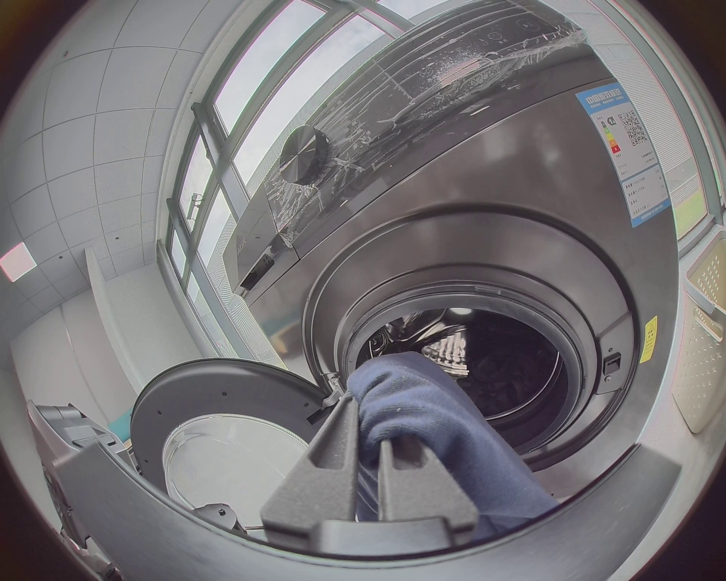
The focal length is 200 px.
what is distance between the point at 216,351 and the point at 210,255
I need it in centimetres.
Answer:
196.9 centimetres
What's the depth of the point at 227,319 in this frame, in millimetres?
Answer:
2208 millimetres
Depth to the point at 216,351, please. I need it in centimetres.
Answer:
288.0 centimetres
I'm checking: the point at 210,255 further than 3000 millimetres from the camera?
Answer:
nope
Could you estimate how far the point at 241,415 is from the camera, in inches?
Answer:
9.4 inches
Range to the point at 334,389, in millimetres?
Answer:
325 millimetres
